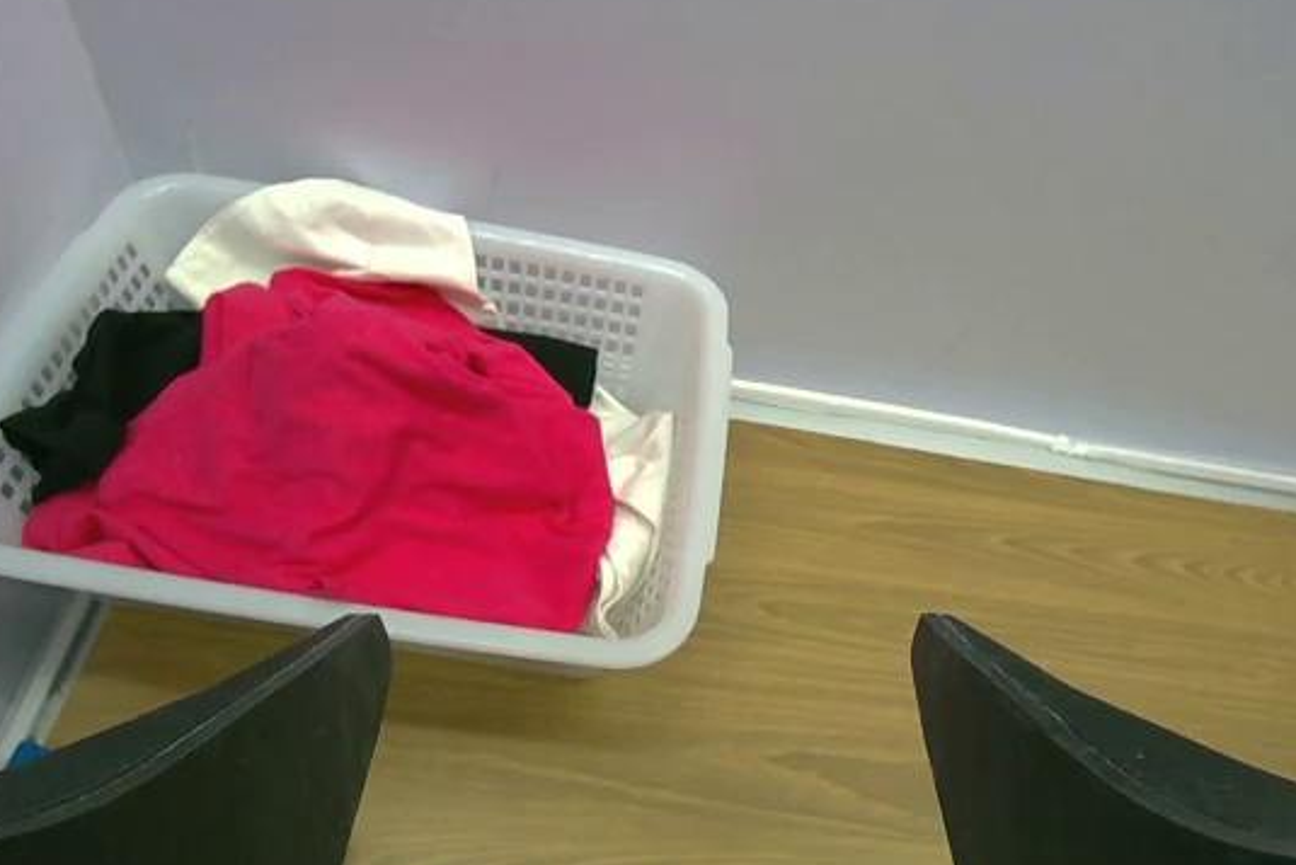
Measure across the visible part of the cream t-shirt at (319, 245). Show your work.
True size ~ 16.4 cm
Opposite edges: (192, 238), (472, 255)
Size in pixels = sqrt((472 - 192)**2 + (255 - 238)**2) = 281 px
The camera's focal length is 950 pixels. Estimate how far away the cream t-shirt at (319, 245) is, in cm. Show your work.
Depth = focal length * true size / size in pixels = 950 * 16.4 / 281 = 55.4 cm
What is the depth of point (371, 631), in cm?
14.6
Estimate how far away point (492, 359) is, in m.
0.529
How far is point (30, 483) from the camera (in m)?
0.453
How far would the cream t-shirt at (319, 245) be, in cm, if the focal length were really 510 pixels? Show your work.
Depth = focal length * true size / size in pixels = 510 * 16.4 / 281 = 29.8 cm
